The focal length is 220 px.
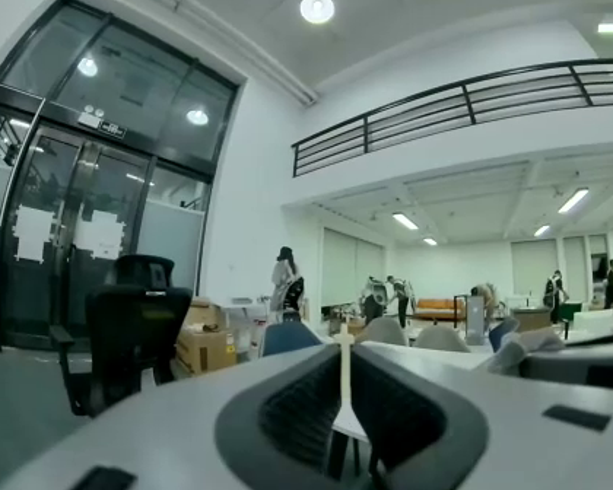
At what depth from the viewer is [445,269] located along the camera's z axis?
5.74 metres

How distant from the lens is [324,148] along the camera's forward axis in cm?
352.9

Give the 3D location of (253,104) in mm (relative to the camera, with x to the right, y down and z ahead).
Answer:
(-989, -2409, 3418)

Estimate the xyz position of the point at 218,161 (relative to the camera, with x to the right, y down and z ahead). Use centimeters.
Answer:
(-140.7, -129.2, 327.6)

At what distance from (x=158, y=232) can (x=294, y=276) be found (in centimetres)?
187.1

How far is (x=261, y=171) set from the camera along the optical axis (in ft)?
11.71

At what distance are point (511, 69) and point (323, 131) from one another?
2991 millimetres

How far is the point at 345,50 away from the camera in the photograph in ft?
10.40

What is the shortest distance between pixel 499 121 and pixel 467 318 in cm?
366.7

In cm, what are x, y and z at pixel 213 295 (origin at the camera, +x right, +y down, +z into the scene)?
(-126.6, 68.0, 292.6)

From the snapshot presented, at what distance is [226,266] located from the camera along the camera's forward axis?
3.10 m

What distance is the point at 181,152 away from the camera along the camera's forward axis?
2.86 m

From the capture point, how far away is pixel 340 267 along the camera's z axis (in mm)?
5261

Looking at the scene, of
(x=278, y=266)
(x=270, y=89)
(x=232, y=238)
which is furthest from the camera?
(x=270, y=89)

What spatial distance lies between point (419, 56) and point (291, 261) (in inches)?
151.25

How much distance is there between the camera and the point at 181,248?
9.592ft

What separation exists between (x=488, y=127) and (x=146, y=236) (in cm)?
423.3

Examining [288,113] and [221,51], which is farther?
[288,113]

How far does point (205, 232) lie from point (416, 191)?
3.36 m

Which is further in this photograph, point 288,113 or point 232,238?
point 288,113

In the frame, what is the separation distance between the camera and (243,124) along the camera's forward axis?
3.30 m

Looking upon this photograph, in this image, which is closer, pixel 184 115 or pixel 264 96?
pixel 184 115

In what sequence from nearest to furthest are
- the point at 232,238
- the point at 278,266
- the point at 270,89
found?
the point at 278,266 → the point at 232,238 → the point at 270,89
